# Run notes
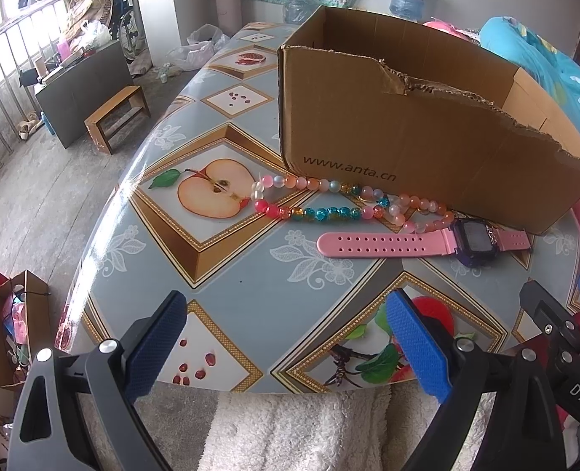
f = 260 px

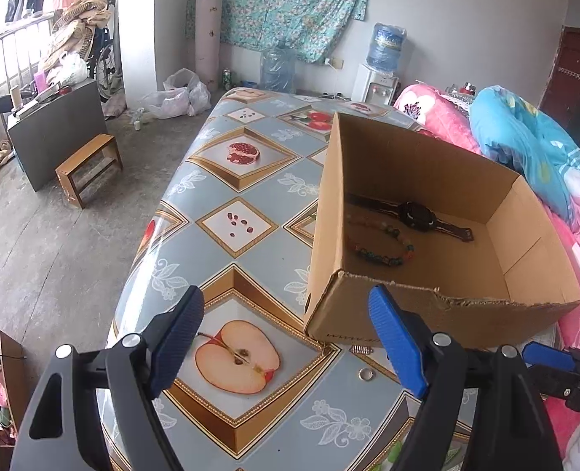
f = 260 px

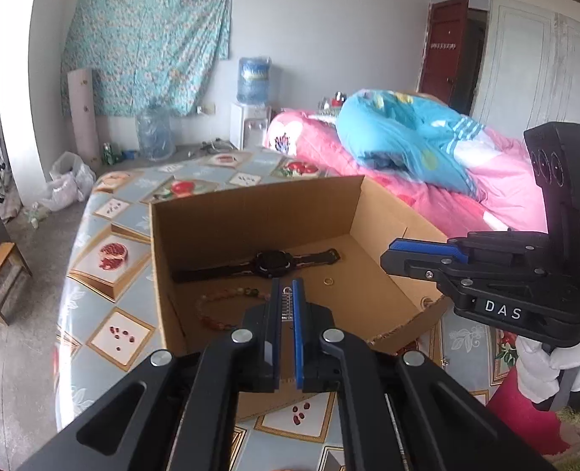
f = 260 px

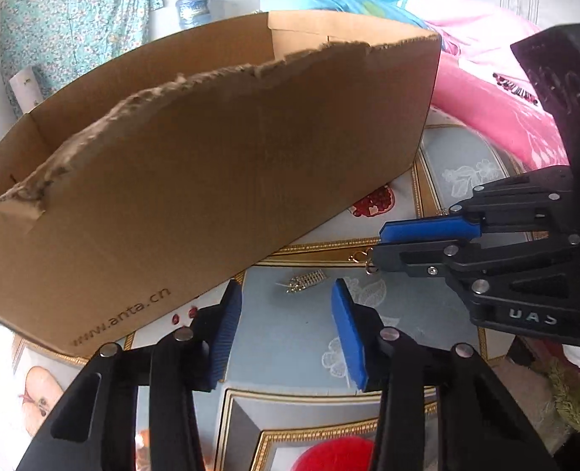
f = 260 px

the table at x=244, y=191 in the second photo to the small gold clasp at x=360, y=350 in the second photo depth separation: 11.1 centimetres.
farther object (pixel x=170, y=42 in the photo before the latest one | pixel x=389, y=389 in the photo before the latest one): Pixel x=170, y=42 in the photo before the latest one.
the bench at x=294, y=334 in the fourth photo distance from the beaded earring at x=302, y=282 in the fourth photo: 3.1 centimetres.
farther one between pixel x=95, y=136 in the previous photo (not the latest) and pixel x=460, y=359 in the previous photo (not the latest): Pixel x=95, y=136 in the previous photo (not the latest).
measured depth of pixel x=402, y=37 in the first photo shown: 24.2 centimetres.
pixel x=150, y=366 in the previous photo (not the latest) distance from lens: 6.2 centimetres.
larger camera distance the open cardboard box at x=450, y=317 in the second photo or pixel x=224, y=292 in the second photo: Pixel x=224, y=292 in the second photo.
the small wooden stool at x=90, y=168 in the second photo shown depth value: 91.2 centimetres.
